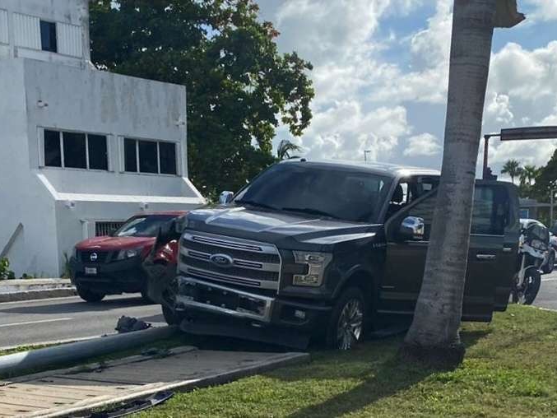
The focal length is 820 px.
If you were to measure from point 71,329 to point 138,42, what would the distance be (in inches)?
969

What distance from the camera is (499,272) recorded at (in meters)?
9.29

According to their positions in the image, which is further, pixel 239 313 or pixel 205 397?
pixel 239 313

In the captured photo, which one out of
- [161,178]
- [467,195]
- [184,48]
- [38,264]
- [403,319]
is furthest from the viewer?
[184,48]

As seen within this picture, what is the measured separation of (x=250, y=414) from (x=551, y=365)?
3.18 metres

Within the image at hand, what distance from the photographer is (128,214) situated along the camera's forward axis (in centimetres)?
2517

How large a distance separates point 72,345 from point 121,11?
92.9 ft

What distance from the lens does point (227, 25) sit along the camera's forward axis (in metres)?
34.9

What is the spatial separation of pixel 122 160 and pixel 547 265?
13.5 meters

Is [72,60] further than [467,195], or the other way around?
[72,60]

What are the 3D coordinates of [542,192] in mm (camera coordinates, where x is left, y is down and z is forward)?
(-23497, -1427, 73031)

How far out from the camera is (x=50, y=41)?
30.9 metres

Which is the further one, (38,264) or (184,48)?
(184,48)

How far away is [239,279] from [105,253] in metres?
7.07

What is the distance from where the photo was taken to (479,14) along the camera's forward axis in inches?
283

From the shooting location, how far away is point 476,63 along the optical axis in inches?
283

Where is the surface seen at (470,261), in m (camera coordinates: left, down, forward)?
(-2.14, 0.58, 9.15)

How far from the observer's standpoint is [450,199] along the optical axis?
7.23m

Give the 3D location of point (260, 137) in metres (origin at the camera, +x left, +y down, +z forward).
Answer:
(0.76, -3.04, 34.69)

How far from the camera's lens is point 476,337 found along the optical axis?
9.32m

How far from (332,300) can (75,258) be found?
7.99 metres

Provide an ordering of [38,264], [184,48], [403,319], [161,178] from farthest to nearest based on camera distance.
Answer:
[184,48] > [161,178] > [38,264] > [403,319]

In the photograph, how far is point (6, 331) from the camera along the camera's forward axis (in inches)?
433
